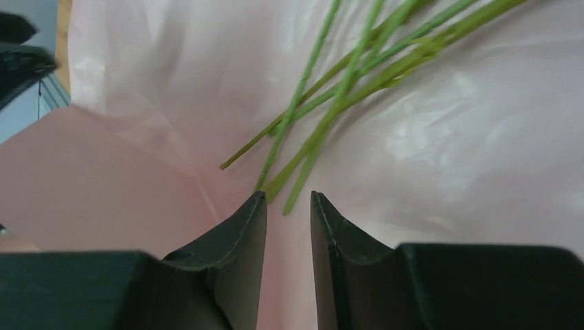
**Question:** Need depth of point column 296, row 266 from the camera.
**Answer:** about 22.3 centimetres

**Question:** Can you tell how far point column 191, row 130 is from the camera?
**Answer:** about 28.1 centimetres

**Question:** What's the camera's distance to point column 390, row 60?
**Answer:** about 16.0 centimetres

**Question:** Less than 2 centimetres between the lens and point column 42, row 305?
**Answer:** nope

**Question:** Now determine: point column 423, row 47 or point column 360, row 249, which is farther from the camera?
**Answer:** point column 423, row 47

